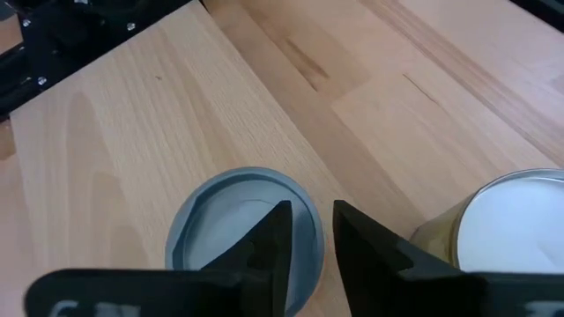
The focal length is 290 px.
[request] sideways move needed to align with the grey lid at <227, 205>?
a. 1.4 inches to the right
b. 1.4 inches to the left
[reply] b
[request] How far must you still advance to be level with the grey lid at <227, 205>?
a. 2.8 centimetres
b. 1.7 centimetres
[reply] b
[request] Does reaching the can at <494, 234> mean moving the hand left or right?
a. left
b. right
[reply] b
